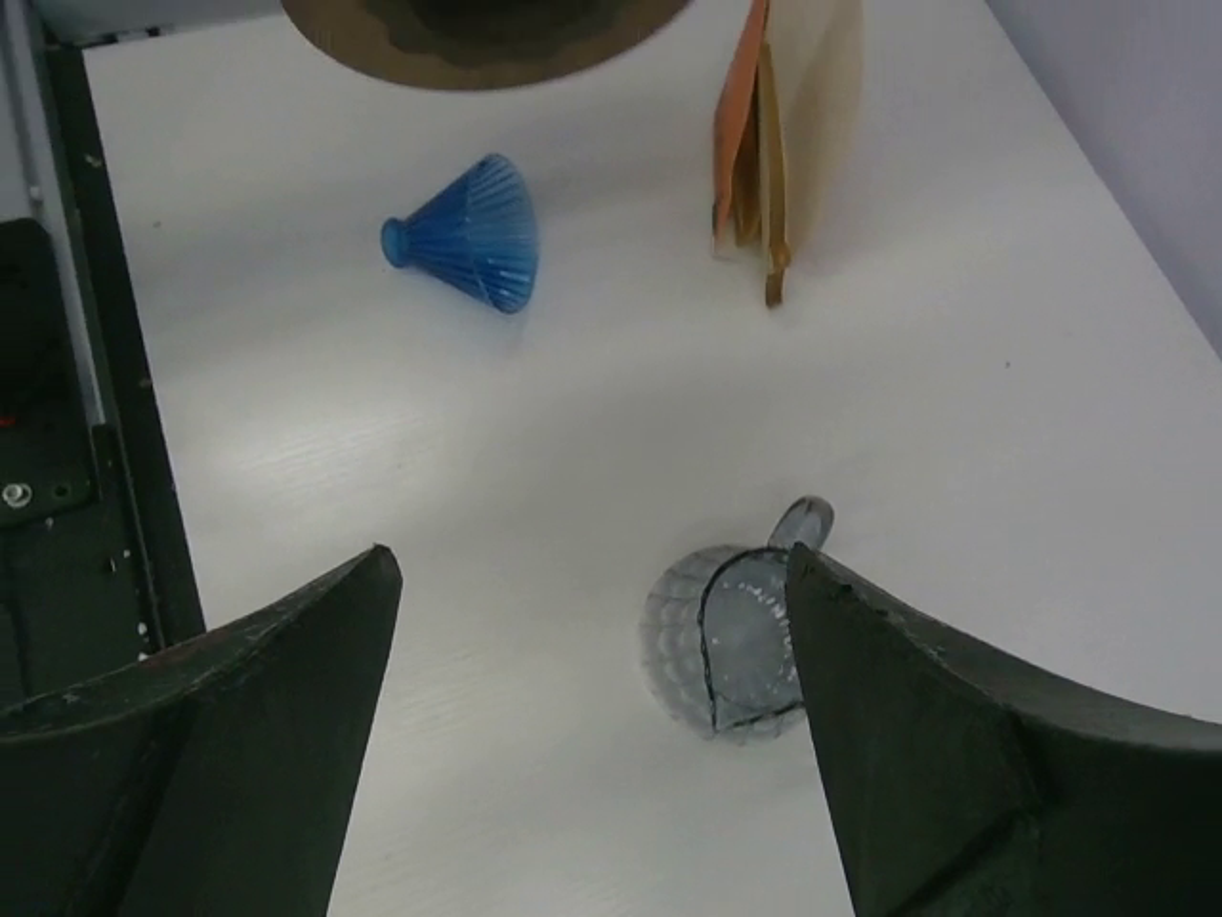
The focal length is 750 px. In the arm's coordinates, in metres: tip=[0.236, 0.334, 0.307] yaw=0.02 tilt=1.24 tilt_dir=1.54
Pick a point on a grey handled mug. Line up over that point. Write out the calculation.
Grey handled mug: at (737, 642)
Going straight down, the gripper lands at: (534, 682)
Gap right in the image ≈ 0.091 m
Gap up in the image ≈ 0.011 m
Image right, in the arm's axes = (cos(yaw), sin(yaw)) = (cos(0.02), sin(0.02)) = (1.000, 0.020)
Image up, in the arm's axes = (-sin(yaw), cos(yaw)) = (-0.020, 1.000)
Move = gap right * image right + gap up * image up = 0.091 * (1.000, 0.020) + 0.011 * (-0.020, 1.000) = (0.091, 0.013) m
New position = tip + move = (0.236, 0.334) + (0.091, 0.013) = (0.327, 0.347) m
Distance to move = sqrt(0.091^2 + 0.013^2) = 0.092 m
Lined up before moving (within 0.02 m)? 0.092 >= 0.02, so no
